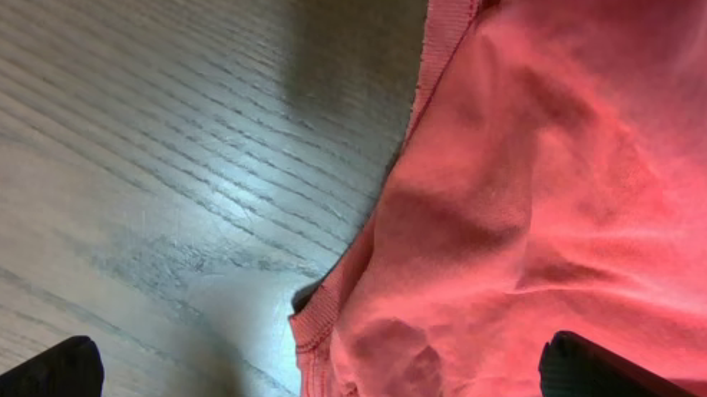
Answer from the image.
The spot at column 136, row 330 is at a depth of 214 mm.
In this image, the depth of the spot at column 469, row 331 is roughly 200 mm.
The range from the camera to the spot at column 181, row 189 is 190 mm.
